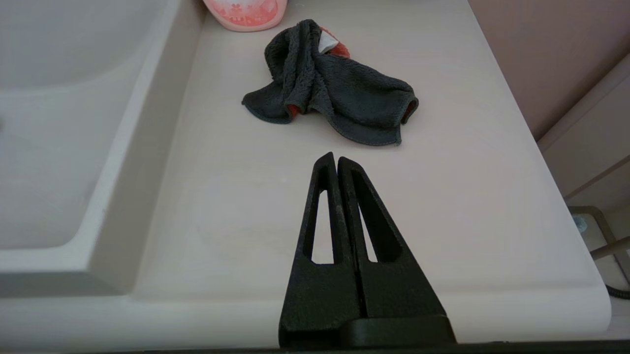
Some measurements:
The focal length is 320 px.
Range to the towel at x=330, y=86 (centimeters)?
Roughly 32 cm.
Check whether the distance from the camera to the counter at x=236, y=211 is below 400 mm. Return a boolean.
True
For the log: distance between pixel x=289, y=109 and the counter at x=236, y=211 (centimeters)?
Approximately 11 cm.
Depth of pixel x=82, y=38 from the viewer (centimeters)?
39 cm, roughly.
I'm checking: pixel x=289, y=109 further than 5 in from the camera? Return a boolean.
True
